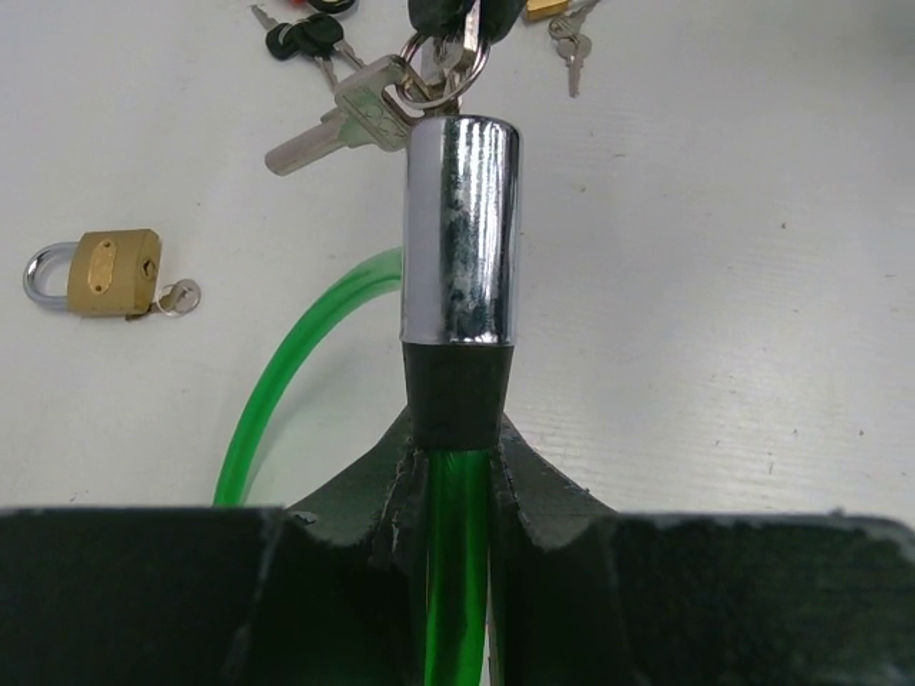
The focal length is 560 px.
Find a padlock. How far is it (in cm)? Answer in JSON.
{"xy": [112, 263], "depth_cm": 29.9}
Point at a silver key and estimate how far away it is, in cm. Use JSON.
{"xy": [366, 115], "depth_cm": 10.7}
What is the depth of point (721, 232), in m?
0.291
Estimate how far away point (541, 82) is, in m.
0.329
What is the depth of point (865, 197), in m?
0.290
